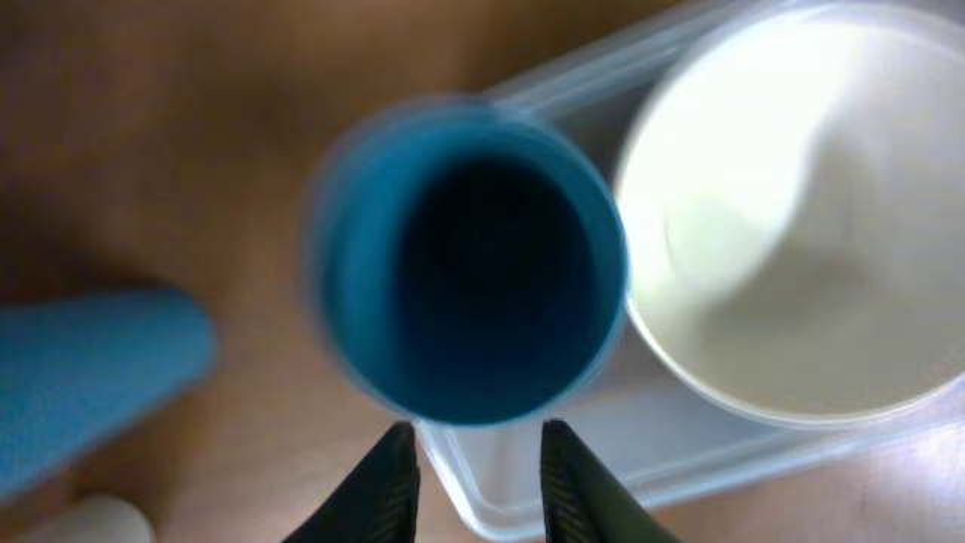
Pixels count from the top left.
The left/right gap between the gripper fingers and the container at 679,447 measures 12.6 centimetres right.
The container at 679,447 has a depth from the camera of 31.2 centimetres.
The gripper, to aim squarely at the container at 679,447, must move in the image down.
